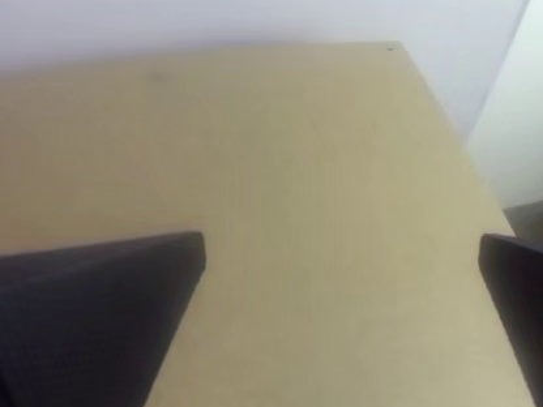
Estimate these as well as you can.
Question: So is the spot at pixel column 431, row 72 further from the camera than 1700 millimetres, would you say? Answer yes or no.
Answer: no

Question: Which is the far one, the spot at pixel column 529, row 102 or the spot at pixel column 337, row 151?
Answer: the spot at pixel column 529, row 102

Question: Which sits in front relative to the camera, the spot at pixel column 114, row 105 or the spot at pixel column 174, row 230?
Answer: the spot at pixel column 174, row 230

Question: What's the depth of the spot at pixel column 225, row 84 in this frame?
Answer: 483 millimetres

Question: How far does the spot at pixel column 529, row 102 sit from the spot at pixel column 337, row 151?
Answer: 699 millimetres

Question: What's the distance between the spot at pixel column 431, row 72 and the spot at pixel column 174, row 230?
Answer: 594 millimetres

